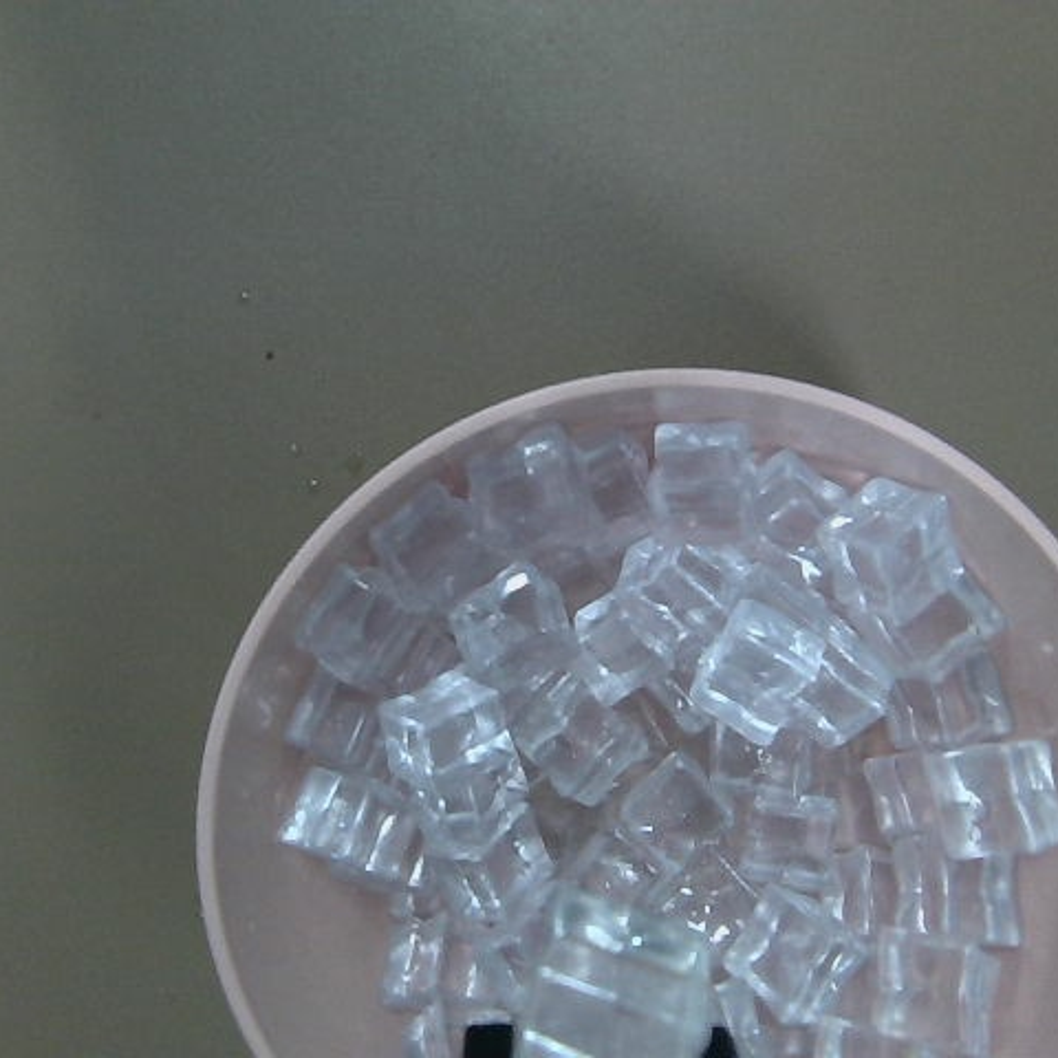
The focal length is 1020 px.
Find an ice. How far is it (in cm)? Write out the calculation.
Position in the image: (995, 792)
Endpoints: (988, 747), (1009, 852)
Size in the image = √((1009 − 988)² + (852 − 747)²) = 107 px
True size ≈ 2.5 cm
Distance = focal length × true size / size in the image = 1020 × 2.5 / 107 = 23.8 cm
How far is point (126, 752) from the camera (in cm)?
31.3
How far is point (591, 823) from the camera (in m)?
0.270
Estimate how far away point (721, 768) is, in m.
0.268
